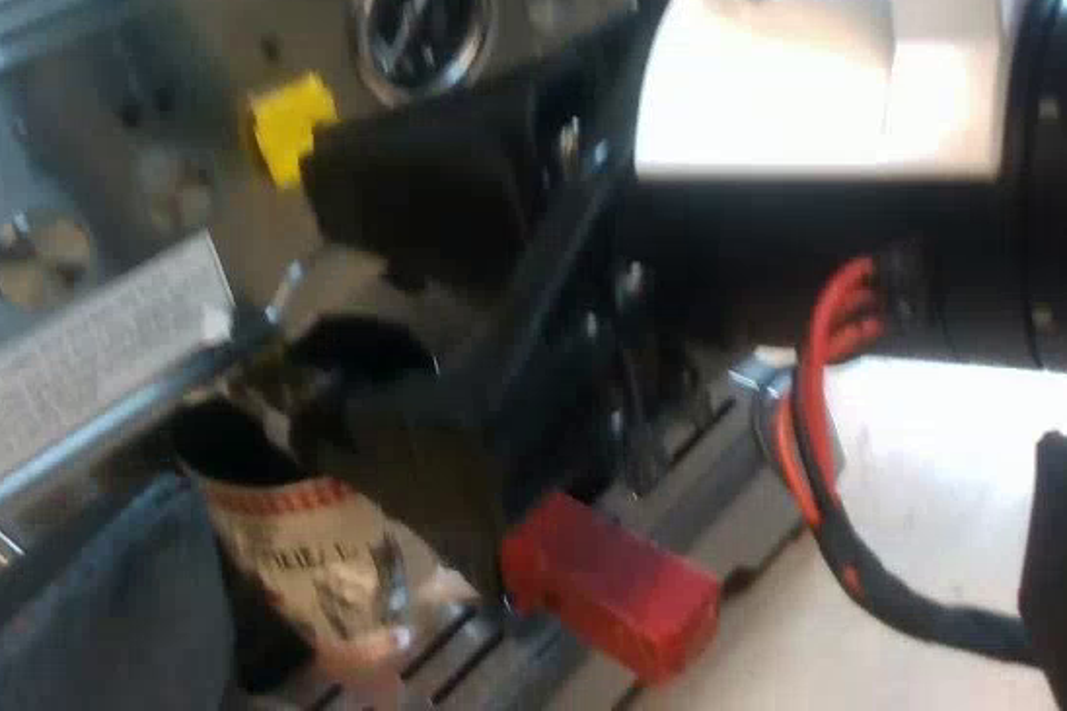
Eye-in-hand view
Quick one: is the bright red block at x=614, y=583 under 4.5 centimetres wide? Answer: yes
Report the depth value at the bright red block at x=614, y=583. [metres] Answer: 0.246 metres
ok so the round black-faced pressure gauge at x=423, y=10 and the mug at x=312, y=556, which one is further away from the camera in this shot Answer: the mug
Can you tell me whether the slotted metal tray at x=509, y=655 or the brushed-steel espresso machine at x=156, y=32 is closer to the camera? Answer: the brushed-steel espresso machine
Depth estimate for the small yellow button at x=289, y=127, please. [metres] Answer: 0.258 metres
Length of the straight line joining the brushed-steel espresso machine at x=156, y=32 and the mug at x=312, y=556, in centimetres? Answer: 17.7 centimetres
